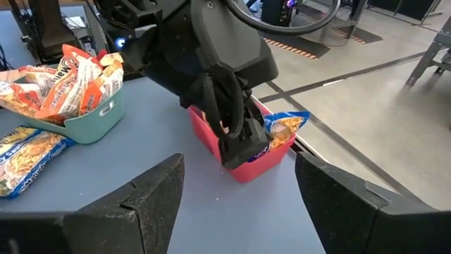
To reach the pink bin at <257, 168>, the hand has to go right.
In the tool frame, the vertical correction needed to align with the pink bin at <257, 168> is 14cm down.
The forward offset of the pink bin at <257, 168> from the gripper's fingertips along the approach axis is 24cm.
